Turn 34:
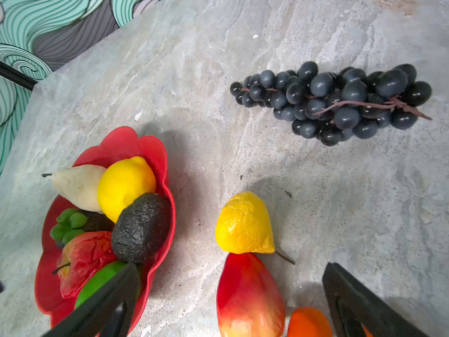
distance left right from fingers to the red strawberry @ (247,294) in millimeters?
15 mm right.

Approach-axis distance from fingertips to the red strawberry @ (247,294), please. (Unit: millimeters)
Roughly 29 mm.

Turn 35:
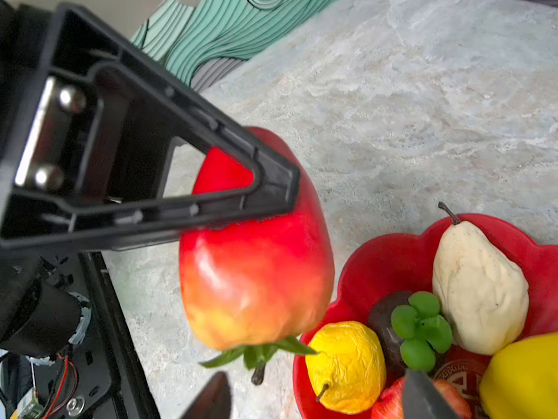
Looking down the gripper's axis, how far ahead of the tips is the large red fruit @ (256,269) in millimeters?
Roughly 20 mm.

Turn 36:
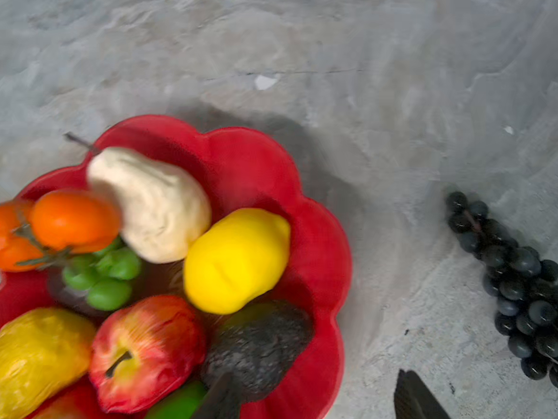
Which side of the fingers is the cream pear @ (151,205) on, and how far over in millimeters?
107 mm left.

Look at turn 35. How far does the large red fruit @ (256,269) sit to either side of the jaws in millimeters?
17 mm left.

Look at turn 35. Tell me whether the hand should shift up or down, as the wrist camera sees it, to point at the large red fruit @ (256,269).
Up.

